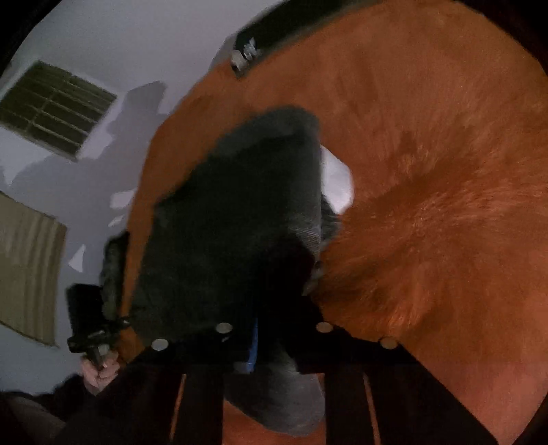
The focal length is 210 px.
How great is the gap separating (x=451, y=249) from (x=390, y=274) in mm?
69

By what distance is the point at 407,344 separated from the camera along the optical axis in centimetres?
14.6

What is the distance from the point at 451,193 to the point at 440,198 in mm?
15

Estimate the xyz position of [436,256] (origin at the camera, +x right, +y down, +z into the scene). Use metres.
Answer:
(0.155, 0.025, 0.154)

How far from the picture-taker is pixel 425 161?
7.10 inches

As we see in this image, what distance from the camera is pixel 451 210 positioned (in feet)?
0.499

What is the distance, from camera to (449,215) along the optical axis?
0.153 meters

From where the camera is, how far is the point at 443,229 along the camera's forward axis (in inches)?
6.09

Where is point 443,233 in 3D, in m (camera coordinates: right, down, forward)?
(0.164, 0.003, 0.155)

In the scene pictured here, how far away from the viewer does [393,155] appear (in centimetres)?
20.6

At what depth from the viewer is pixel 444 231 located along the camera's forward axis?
154 mm

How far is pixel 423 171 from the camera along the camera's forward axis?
181 mm
